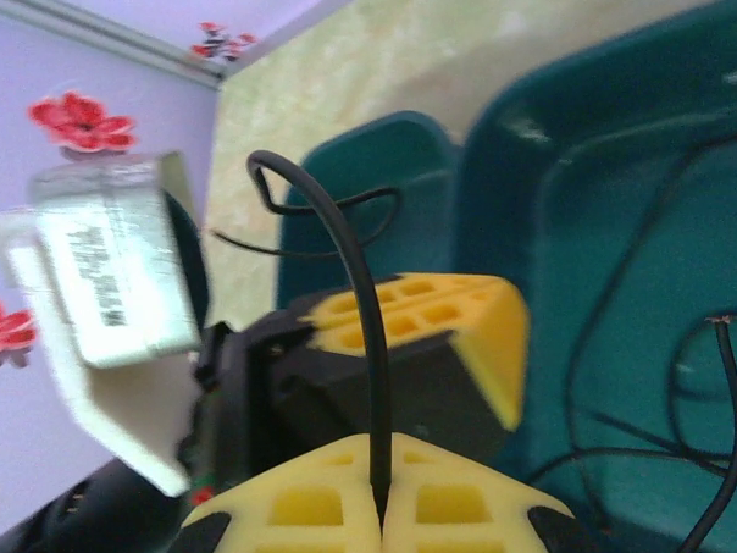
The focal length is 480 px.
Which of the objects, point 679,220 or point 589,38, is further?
point 589,38

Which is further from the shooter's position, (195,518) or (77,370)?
(77,370)

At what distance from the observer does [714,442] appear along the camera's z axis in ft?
0.628

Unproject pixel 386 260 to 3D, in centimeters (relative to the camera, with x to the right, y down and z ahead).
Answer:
(1.3, -1.2, 35.1)

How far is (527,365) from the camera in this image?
0.252 meters

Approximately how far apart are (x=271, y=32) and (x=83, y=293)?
560mm

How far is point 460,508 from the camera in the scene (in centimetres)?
7.3

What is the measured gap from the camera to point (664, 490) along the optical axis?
0.666 ft

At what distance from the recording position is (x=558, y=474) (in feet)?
0.775

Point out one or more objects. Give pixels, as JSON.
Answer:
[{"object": "black cable", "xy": [355, 282]}]

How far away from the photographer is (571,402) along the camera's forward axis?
235 mm

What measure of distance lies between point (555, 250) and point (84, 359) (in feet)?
0.718

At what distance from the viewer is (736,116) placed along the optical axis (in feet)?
0.626

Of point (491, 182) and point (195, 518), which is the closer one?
point (195, 518)

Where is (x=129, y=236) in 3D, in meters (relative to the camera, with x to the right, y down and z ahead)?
(-0.047, -0.008, 0.094)

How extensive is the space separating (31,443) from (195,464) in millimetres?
629

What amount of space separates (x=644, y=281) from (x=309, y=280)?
8.71 inches

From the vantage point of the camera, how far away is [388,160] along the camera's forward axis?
12.42 inches
